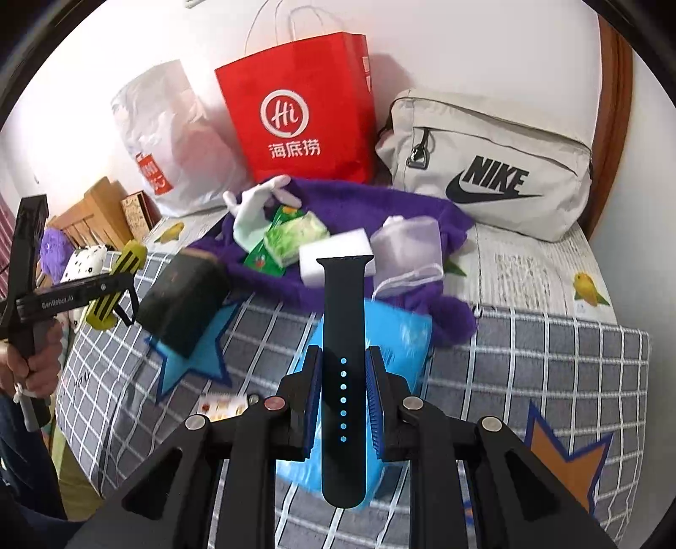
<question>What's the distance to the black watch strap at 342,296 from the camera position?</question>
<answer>Around 13.2cm</answer>
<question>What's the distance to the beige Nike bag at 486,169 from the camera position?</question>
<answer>Around 28.5cm</answer>
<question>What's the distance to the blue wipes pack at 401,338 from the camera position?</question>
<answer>Around 18.7cm</answer>
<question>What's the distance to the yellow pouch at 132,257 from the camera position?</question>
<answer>Around 19.8cm</answer>
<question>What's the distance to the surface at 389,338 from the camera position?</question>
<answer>Around 18.9cm</answer>
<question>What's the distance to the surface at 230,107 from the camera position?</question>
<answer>Around 33.9cm</answer>
